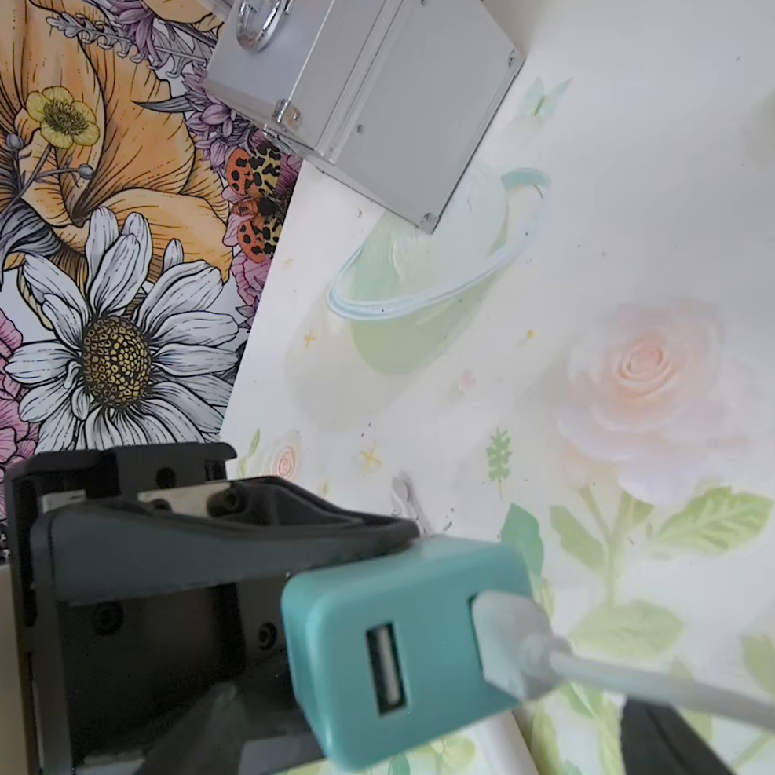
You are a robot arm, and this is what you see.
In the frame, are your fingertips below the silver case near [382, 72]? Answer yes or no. Yes.
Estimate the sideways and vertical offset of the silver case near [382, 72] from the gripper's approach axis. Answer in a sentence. Aligning the claw with the silver case near [382, 72] in the gripper's own frame takes 3.9 cm to the left and 11.8 cm up.
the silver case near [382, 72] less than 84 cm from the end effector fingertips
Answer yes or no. yes
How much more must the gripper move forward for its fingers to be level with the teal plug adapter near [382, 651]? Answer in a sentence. Counting only the direction the gripper points, the teal plug adapter near [382, 651] is ahead of the jaw tips by 0.6 cm.
